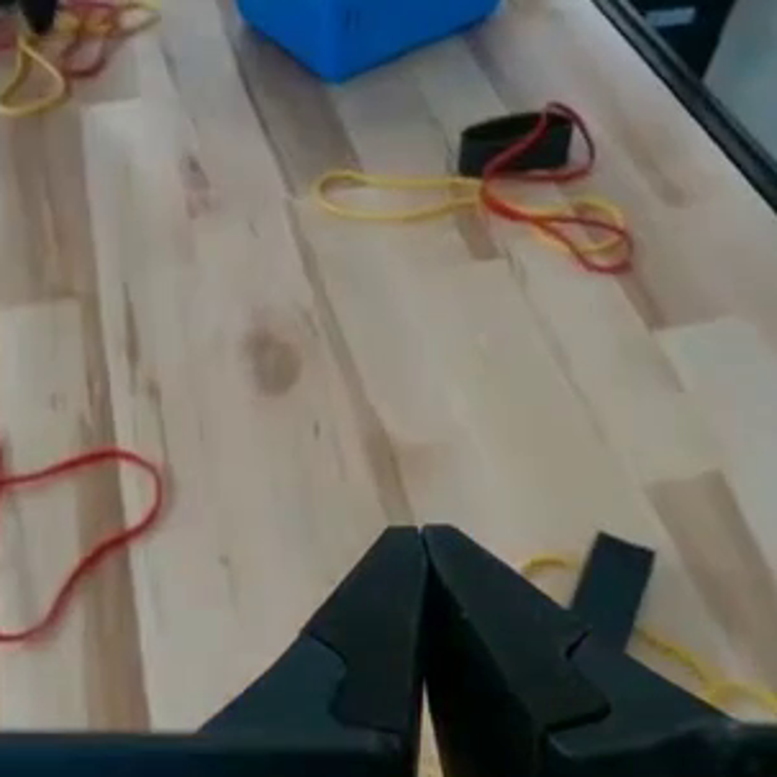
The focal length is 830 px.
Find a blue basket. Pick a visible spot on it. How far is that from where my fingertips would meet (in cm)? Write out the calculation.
Where the fingertips would meet: at (428, 568), depth: about 11.0 cm
Blue basket: at (350, 26), depth: about 42.7 cm
Ahead = object depth - fingertip depth = 42.7 - 11.0 = 31.7 cm
Right of the fingertips: about -1.1 cm
Down from the fingertips: about -22.4 cm
Distance = sqrt(ahead^2 + right^2 + down^2) = sqrt(31.7^2 + (-1.1)^2 + (-22.4)^2) = 38.8 cm
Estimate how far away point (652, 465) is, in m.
0.305
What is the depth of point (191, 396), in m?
0.323
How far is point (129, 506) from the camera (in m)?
0.293
